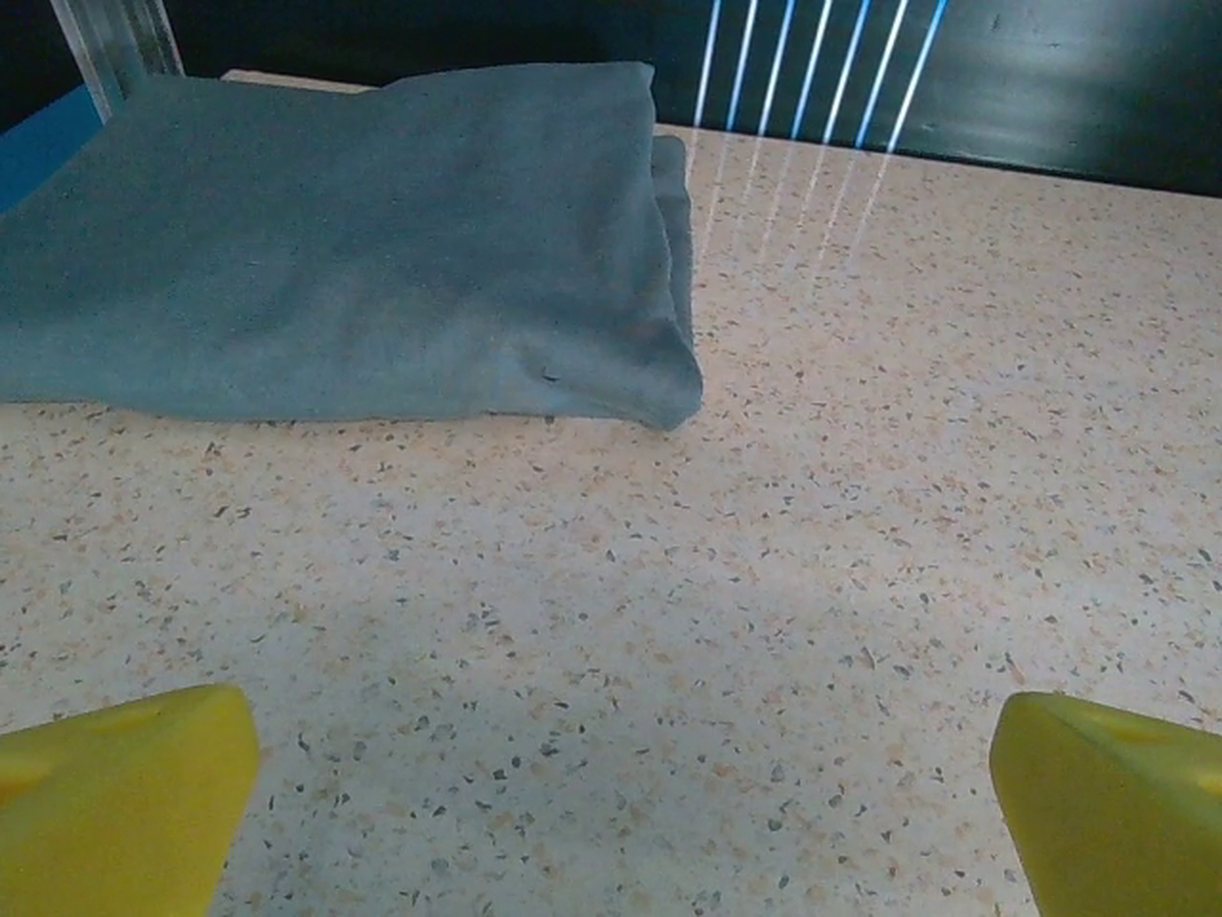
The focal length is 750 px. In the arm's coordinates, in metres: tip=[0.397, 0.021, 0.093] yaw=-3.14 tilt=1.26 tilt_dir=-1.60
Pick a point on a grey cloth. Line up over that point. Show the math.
Grey cloth: pixel (443, 247)
Going straight down, the gripper lands at: (579, 906)
Gap right in the image ~ -0.059 m
Gap up in the image ~ 0.193 m
Image right, in the arm's axes = (cos(yaw), sin(yaw)) = (cos(-3.14), sin(-3.14)) = (-1.000, -0.002)
Image up, in the arm's axes = (-sin(yaw), cos(yaw)) = (0.002, -1.000)
Move = gap right * image right + gap up * image up = -0.059 * (-1.000, -0.002) + 0.193 * (0.002, -1.000) = (0.059, -0.193) m
New position = tip + move = (0.397, 0.021) + (0.059, -0.193) = (0.456, -0.172) m
Length of the move = sqrt(0.059**2 + (-0.193)**2) = 0.202 m
Already lined up (within 0.02 m)? 0.202 >= 0.02, so no
